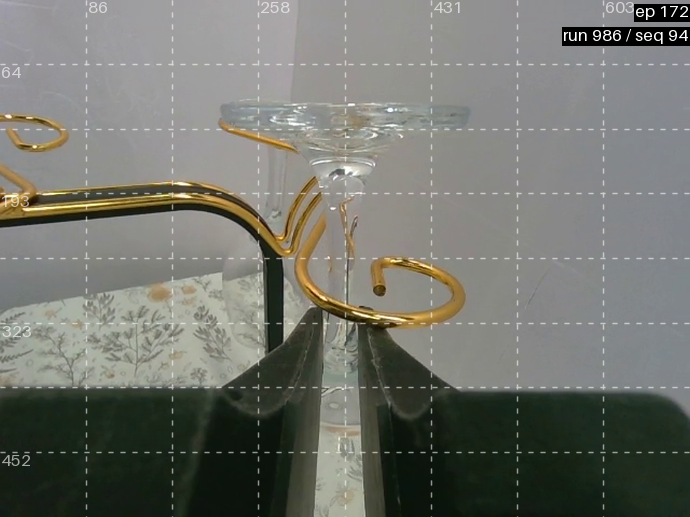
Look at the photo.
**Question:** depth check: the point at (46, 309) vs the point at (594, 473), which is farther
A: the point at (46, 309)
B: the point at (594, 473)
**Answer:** A

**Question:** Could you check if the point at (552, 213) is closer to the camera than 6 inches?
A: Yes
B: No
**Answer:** B

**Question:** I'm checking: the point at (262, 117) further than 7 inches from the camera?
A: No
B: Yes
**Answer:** A

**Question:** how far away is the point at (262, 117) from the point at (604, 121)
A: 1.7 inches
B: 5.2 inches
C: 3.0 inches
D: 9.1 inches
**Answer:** D

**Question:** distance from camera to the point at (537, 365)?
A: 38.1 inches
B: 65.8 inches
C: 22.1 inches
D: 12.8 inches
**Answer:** D

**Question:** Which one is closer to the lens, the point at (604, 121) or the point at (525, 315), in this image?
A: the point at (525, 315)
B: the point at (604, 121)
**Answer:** B

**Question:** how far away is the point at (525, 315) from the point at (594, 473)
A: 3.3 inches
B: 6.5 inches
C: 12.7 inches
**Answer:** C

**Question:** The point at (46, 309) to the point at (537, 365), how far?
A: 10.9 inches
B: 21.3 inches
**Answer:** B

